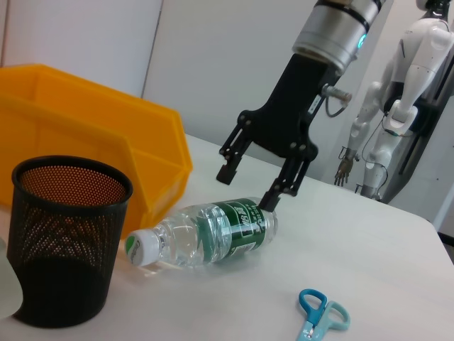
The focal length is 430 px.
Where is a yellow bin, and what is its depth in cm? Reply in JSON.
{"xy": [55, 113], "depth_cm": 38.7}
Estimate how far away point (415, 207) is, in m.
2.073
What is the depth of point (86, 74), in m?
0.650
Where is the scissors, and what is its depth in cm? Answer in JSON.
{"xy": [319, 322], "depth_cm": 40.0}
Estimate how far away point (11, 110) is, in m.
0.396
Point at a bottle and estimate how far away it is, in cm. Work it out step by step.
Position in the image: (203, 234)
Edge pixels: (195, 205), (207, 263)
Span in the image = sqrt((207 - 195)^2 + (263 - 205)^2) = 59 px
Actual span: about 5.8 cm
Depth = focal length * actual span / span in the image = 430 * 5.8 / 59 = 42.3 cm
